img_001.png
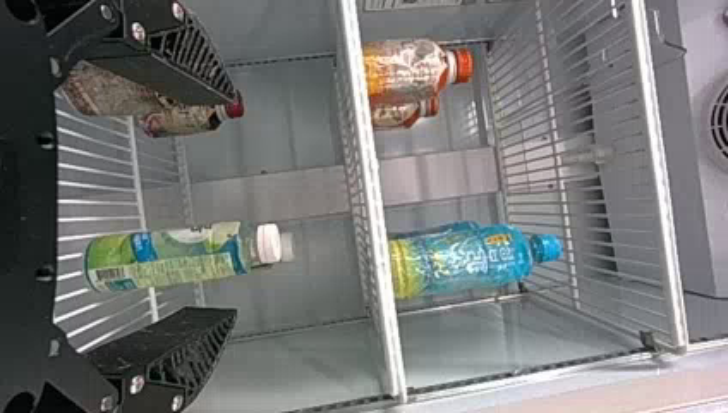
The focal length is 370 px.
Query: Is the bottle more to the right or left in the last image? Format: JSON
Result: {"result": "left"}
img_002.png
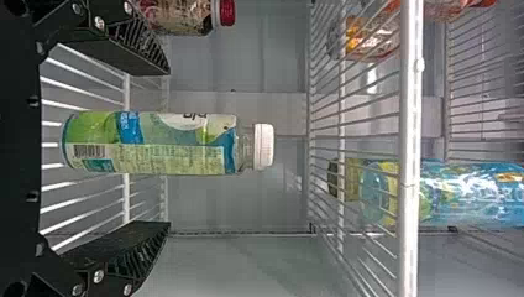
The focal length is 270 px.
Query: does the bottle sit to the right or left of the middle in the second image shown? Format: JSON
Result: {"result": "left"}
